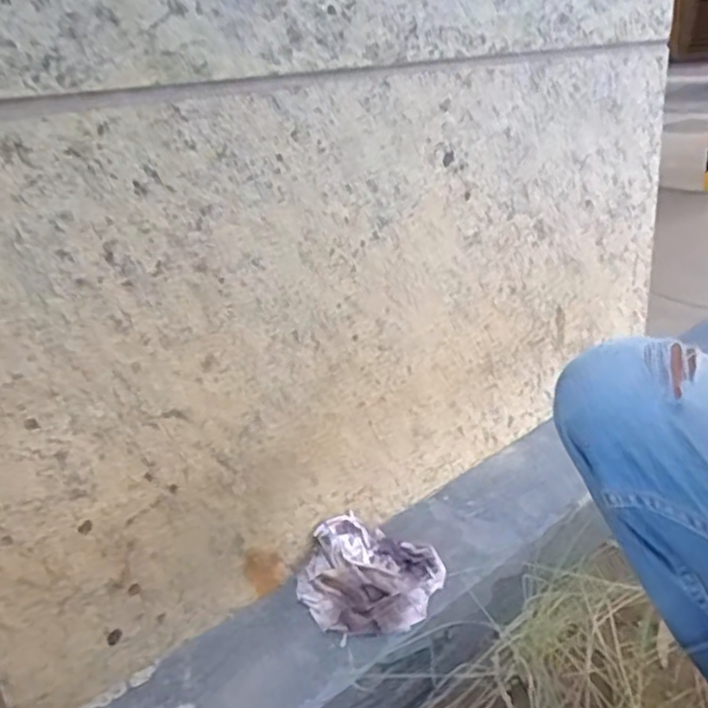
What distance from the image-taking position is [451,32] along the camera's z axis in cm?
68.8

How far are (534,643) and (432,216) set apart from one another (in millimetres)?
476

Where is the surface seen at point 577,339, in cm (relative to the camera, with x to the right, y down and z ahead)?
(34.2, -2.2, 101.3)

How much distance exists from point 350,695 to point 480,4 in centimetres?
71.6

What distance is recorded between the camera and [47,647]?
0.60m

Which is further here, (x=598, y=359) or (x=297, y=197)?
(x=297, y=197)

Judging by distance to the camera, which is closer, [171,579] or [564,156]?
[171,579]

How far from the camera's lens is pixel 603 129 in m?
0.91

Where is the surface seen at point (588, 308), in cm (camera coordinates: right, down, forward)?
(36.1, -7.0, 101.7)

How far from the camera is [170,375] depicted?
598 mm

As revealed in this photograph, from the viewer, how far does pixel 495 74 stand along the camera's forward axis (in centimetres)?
74.6

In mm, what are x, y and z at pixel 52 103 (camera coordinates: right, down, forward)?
(-217, -181, 478)

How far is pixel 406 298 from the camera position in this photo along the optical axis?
76.3 cm

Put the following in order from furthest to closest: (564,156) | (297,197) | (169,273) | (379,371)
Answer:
(564,156), (379,371), (297,197), (169,273)

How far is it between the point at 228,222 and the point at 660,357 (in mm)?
373

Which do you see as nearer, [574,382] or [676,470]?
[676,470]

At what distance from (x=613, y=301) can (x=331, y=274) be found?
1.896 ft

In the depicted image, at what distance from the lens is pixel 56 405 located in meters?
0.54

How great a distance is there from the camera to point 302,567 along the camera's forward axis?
0.77 m

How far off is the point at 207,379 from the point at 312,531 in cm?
24.2

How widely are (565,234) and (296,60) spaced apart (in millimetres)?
495

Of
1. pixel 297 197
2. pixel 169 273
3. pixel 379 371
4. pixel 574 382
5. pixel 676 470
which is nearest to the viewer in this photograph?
pixel 676 470

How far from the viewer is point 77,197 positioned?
1.665ft
